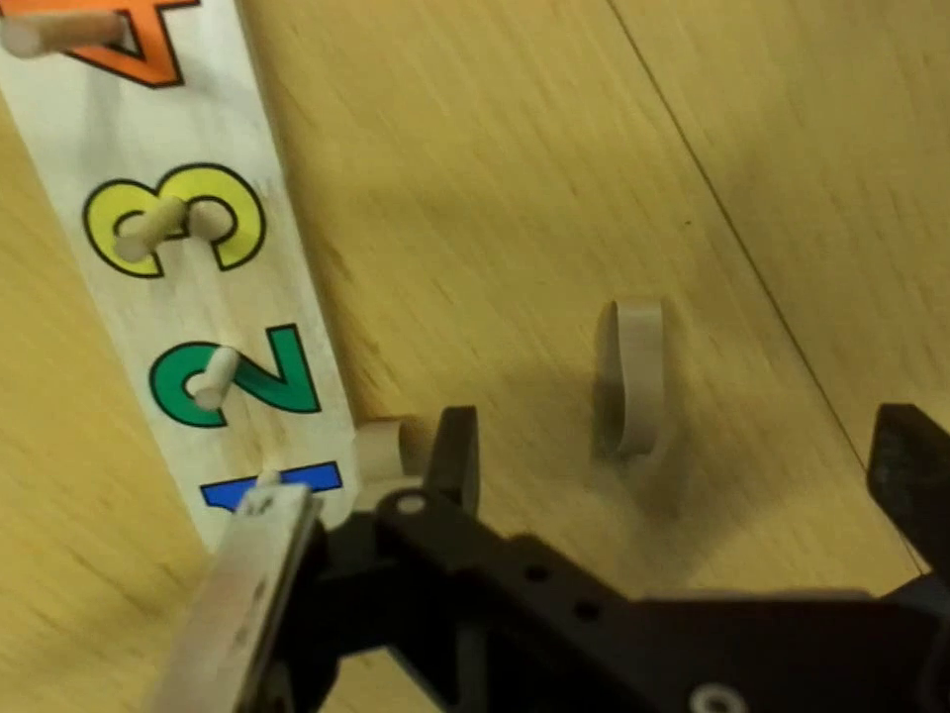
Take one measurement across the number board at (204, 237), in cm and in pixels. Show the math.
Actual size ≈ 5.5 cm
Edge pixels: (88, 289), (290, 199)
Apparent size = √((290 − 88)² + (289 − 199)²) = 221 px
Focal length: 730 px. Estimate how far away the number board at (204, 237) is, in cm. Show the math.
Depth = focal length × actual size ÷ apparent size = 730 × 5.5 ÷ 221 = 18.2 cm
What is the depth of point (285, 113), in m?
0.178
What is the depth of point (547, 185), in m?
0.195
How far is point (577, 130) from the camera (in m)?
0.190
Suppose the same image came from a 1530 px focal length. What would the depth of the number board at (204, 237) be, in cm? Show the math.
Depth = focal length × actual size ÷ apparent size = 1530 × 5.5 ÷ 221 = 38.1 cm
